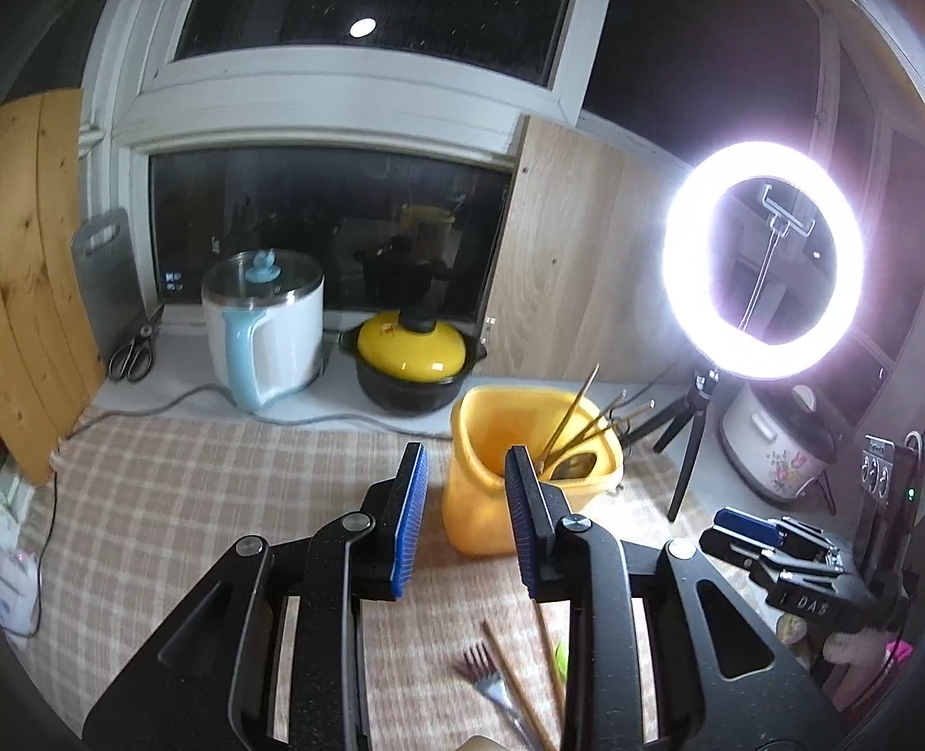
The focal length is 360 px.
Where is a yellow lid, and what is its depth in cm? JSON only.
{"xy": [422, 350], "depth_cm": 42.5}
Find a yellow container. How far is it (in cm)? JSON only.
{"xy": [492, 418], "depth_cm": 32.9}
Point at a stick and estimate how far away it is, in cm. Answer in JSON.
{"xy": [486, 627], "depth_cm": 25.6}
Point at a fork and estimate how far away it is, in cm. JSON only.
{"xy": [480, 671], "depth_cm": 21.7}
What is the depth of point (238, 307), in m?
0.33
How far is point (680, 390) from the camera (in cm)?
69.3
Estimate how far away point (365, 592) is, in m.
0.07
